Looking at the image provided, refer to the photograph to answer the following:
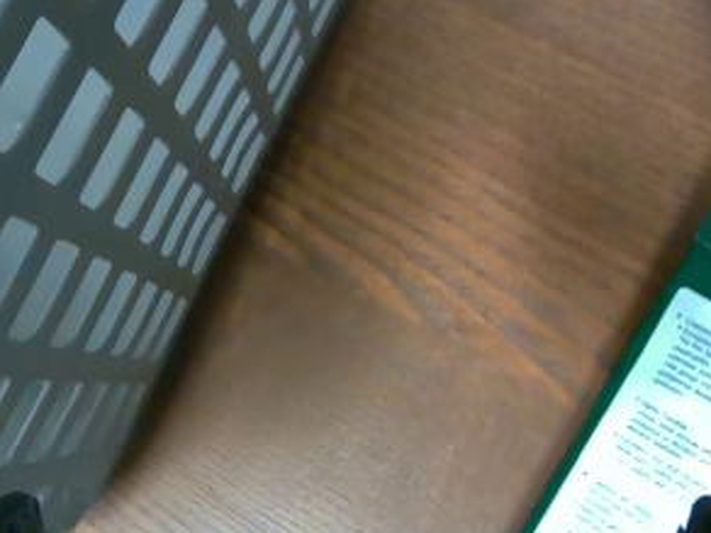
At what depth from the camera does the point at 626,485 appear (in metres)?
0.290

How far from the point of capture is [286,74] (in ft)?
1.057

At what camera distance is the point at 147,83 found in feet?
0.670

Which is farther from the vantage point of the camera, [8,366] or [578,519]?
[578,519]

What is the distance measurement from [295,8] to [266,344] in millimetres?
144

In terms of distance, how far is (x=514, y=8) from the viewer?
0.371 m

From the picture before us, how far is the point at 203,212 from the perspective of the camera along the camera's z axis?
299mm

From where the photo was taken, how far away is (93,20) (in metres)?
0.168

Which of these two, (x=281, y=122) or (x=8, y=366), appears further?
(x=281, y=122)

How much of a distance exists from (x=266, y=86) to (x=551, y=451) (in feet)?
0.615

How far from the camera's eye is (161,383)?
356mm

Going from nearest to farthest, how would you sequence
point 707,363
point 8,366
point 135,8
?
point 135,8 → point 8,366 → point 707,363

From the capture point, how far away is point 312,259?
14.10 inches

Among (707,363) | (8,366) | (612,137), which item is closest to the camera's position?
(8,366)

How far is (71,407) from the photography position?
10.39 inches

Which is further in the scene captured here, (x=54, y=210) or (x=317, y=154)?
(x=317, y=154)

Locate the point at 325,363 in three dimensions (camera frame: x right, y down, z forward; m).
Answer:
(-0.013, 0.043, 0.348)

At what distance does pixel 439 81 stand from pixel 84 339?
20.5 cm

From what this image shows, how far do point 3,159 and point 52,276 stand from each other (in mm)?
53

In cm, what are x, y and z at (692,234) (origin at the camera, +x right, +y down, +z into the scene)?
(14.5, -1.4, 33.8)

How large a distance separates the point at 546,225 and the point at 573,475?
4.32 inches

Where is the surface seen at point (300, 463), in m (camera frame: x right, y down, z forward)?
(-0.023, 0.085, 0.340)

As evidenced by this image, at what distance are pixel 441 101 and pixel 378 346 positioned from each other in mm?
117
